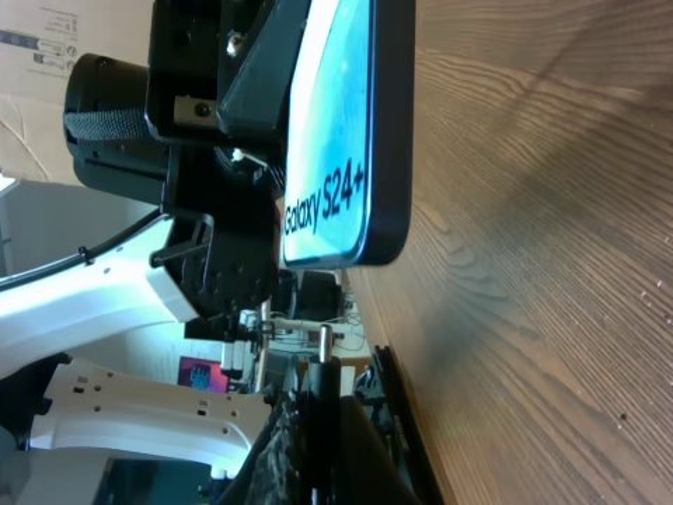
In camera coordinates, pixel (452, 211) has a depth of 468 mm.
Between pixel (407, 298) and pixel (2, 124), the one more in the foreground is pixel (407, 298).
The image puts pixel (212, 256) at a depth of 265 mm.
